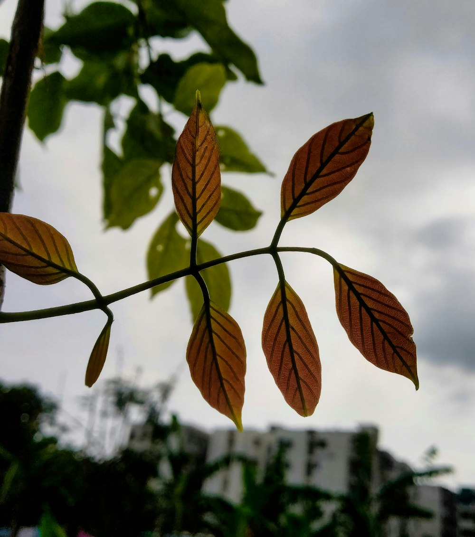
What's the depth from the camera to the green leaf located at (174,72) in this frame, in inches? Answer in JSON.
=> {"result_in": 20.2}
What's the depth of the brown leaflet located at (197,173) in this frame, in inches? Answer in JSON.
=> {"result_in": 10.5}
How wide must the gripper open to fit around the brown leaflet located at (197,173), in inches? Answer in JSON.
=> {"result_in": 0.7}
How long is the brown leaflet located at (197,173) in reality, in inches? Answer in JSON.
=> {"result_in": 2.0}
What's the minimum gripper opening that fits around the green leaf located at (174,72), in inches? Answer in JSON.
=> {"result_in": 1.3}
